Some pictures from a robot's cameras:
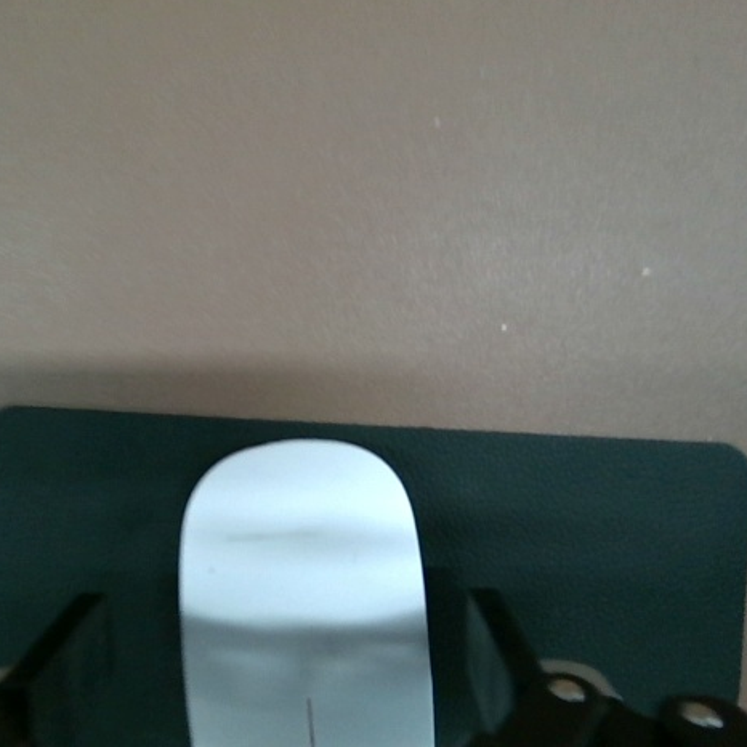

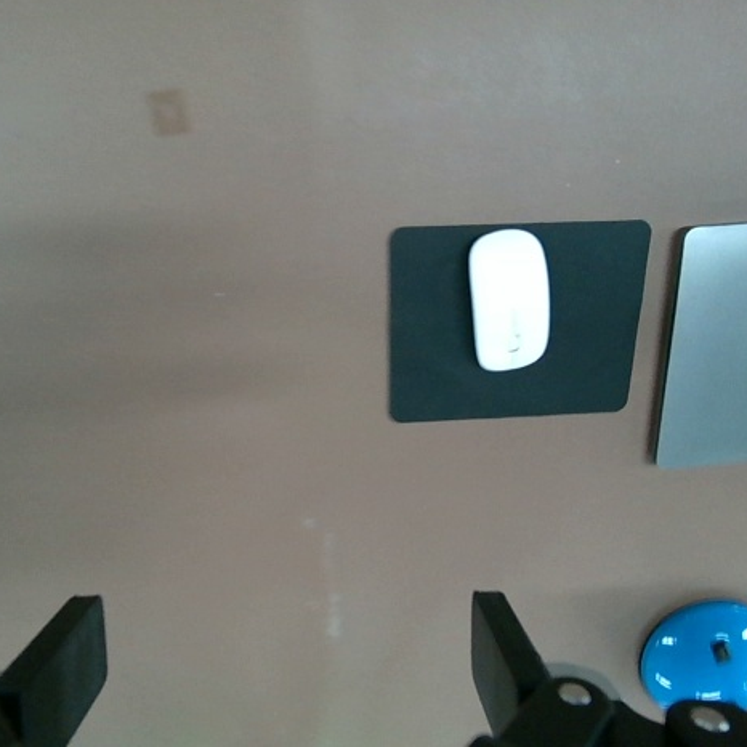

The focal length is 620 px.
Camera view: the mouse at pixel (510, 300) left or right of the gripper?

Right

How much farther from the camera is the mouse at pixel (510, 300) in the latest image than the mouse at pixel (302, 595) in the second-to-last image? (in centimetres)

33.0cm

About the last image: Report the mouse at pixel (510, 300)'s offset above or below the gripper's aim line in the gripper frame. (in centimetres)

Up: 8.7cm

